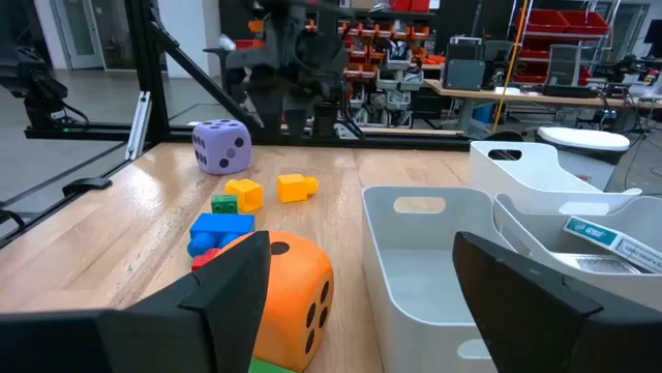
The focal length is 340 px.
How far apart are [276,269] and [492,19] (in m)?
5.302

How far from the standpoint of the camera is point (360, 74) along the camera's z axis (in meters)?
2.245

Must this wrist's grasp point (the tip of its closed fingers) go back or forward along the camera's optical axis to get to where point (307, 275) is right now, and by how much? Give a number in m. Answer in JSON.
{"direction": "forward", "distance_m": 0.122}

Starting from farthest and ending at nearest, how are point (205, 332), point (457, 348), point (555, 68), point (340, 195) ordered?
point (555, 68) > point (340, 195) > point (457, 348) > point (205, 332)

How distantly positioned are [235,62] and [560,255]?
0.406 m

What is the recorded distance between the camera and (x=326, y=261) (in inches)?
9.92

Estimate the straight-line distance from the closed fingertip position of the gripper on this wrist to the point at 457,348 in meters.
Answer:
0.130

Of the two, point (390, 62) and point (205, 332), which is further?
point (390, 62)

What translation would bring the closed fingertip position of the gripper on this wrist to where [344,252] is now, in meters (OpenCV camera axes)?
(0.003, 0.054, 0.275)

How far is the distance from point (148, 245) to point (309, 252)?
0.766ft

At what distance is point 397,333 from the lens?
0.207 m

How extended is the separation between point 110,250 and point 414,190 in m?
0.342

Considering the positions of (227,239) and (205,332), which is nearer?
(205,332)

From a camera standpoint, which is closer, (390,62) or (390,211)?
(390,211)

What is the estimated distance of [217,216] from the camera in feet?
1.256

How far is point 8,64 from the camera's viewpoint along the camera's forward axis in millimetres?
628

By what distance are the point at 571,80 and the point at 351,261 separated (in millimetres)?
4188

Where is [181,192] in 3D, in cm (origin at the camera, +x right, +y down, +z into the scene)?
(-23.0, 0.5, 50.5)

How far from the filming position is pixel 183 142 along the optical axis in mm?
718

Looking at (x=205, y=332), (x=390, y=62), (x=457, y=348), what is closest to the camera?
(x=205, y=332)

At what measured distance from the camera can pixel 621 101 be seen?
2190 millimetres

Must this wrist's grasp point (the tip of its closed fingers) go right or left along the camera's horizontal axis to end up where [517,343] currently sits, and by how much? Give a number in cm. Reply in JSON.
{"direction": "right", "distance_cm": 3.2}

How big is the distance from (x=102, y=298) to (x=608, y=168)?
2.355 m

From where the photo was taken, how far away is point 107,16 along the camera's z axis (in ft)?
15.263

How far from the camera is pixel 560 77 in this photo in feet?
11.592

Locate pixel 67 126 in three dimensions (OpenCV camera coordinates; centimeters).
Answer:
(-58.0, -13.5, 72.2)

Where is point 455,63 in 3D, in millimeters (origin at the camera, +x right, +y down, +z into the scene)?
(846, -861, 2288)
